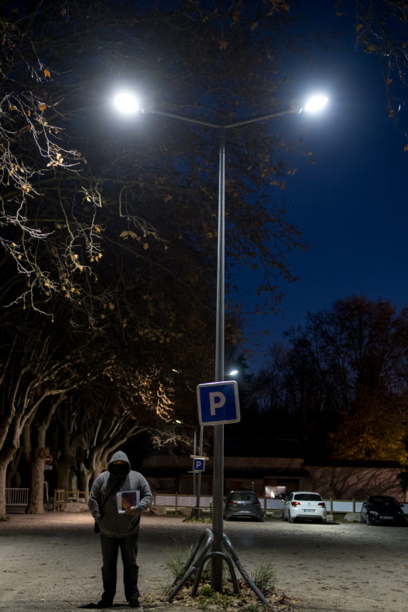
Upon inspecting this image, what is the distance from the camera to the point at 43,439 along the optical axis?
3771 centimetres

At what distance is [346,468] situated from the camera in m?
58.6

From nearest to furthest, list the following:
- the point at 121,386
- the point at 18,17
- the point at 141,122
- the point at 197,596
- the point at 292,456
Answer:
the point at 197,596, the point at 18,17, the point at 141,122, the point at 121,386, the point at 292,456

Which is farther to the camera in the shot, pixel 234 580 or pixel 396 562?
pixel 396 562

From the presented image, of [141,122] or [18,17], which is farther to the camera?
[141,122]

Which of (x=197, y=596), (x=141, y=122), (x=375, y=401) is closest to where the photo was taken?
(x=197, y=596)

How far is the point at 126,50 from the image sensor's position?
13407mm

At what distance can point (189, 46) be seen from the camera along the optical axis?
13.6m

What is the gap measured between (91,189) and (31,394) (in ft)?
67.5

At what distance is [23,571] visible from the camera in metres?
14.1

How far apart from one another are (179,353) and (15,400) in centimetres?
1039

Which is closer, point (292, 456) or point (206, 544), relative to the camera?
point (206, 544)

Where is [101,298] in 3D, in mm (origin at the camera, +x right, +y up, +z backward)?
(-2401, 165, -17928)

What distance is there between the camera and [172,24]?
13.2m

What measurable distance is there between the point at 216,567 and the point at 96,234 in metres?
6.31

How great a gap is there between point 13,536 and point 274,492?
125ft

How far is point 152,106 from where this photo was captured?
13288 mm

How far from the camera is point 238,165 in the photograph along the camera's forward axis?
15.4m

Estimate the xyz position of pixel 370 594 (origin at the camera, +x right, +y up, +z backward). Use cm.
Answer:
(255, -443, -1178)

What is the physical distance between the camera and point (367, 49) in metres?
9.70

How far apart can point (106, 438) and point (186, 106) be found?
37402mm

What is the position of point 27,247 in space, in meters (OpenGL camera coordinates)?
(-4.43, 1.47, -19.16)

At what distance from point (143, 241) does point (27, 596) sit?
10016 mm
